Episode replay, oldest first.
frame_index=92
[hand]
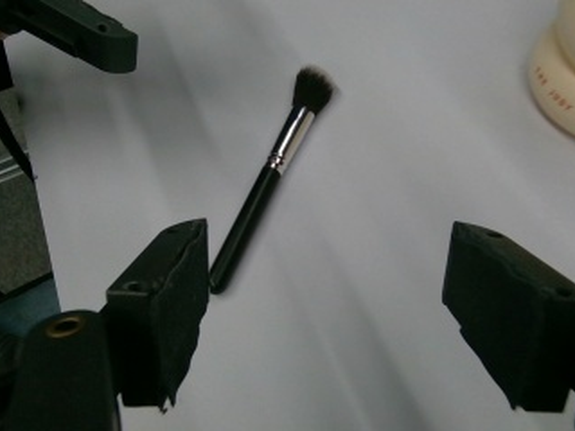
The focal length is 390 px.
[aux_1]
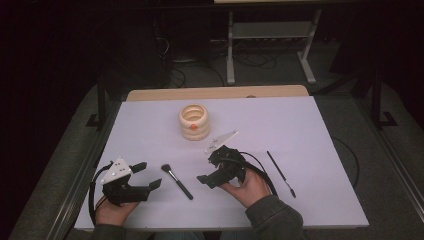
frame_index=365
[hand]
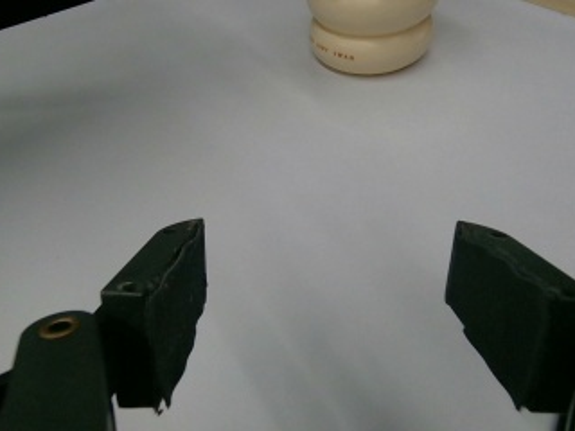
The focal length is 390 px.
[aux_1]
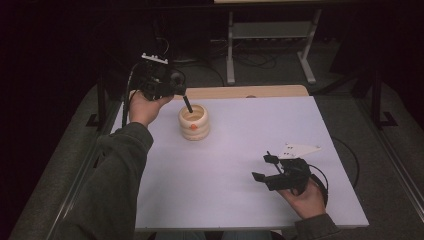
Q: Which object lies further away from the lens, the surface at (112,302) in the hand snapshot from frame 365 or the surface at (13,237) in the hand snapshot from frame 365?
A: the surface at (13,237) in the hand snapshot from frame 365
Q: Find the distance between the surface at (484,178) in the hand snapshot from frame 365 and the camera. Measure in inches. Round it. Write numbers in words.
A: nine inches
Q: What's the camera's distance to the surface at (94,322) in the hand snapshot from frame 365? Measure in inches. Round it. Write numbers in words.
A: three inches
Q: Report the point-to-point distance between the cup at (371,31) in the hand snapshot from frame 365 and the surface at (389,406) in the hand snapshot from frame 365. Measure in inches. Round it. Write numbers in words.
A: ten inches
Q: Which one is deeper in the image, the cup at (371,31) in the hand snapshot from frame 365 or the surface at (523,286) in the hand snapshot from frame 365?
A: the cup at (371,31) in the hand snapshot from frame 365
